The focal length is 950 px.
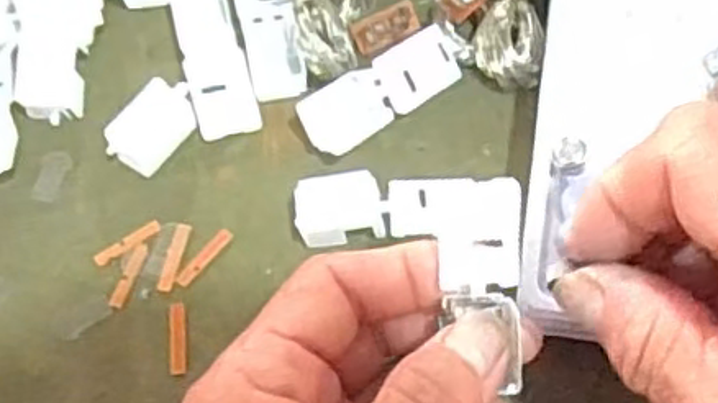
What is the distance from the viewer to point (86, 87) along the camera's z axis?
31.8 cm

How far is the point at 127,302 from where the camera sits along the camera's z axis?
0.942ft

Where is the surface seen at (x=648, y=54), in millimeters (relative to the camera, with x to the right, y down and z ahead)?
(91, -46, 298)

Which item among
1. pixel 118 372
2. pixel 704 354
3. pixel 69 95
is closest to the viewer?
pixel 704 354

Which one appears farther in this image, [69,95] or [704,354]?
[69,95]

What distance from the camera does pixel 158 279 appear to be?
290 millimetres

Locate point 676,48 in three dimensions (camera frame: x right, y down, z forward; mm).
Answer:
(100, -48, 298)

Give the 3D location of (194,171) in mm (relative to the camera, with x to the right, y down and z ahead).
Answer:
(-52, -9, 306)

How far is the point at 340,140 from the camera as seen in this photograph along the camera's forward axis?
0.982 ft

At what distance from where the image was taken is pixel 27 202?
0.995ft

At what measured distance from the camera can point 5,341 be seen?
0.927 feet

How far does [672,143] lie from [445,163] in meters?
0.122

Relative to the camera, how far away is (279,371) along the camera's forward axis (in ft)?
0.696

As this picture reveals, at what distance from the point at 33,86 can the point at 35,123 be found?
1.2 centimetres

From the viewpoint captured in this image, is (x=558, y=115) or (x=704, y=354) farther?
(x=558, y=115)

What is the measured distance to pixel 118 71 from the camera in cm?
32.3

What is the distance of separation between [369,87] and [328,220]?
48 millimetres

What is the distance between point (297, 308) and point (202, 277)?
73 millimetres

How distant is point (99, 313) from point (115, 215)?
0.108 ft

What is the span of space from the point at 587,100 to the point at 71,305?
0.551 feet

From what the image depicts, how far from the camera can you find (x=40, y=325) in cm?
28.4

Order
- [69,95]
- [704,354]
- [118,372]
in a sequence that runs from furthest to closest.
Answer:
1. [69,95]
2. [118,372]
3. [704,354]
